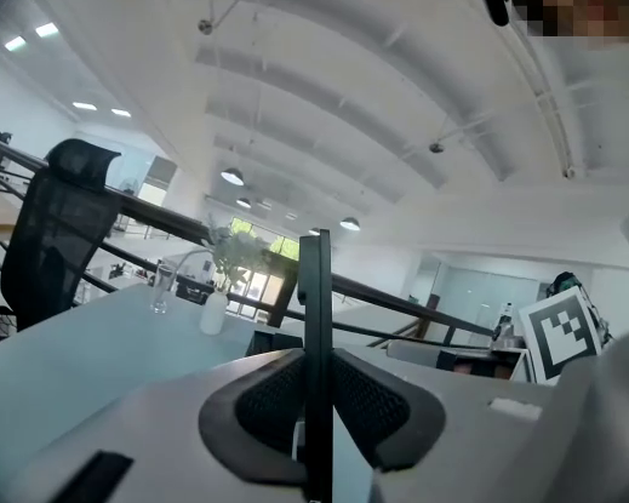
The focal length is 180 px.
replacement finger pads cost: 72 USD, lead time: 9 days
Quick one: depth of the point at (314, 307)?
0.11 m

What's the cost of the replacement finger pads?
72 USD

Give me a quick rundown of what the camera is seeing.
It's a bright indoor space with a white arched ceiling, hanging lamps and dark railings. Pale work surfaces fill the lower part of the view, with a black mesh chair on the left and a vase of greenery behind. A board with a black-and-white square marker is on the right, and dark gripper fingers are in the foreground.

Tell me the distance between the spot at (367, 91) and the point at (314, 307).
3.40 m

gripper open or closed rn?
Can't tell from this view

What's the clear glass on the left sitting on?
The glass is sitting on the pale table.

